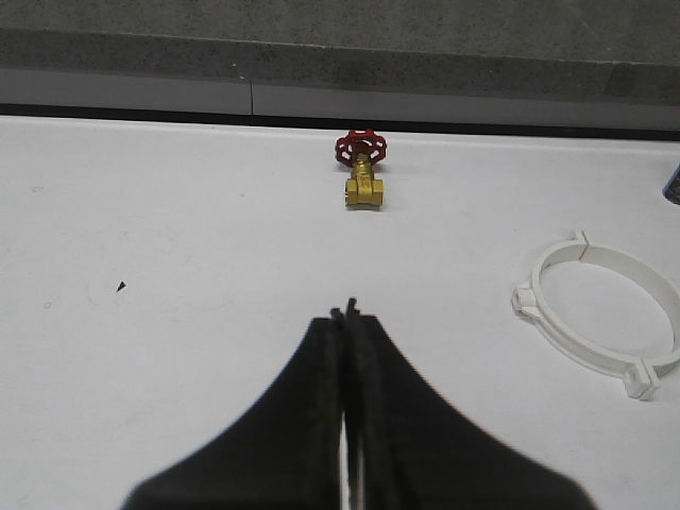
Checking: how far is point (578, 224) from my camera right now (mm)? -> That's 503 mm.
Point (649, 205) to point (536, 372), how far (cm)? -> 26.0 cm or so.
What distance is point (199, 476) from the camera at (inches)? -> Roughly 2.4 in.
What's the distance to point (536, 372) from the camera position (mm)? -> That's 382 mm.
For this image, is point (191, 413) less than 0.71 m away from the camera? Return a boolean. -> true
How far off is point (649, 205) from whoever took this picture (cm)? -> About 53.1 cm.
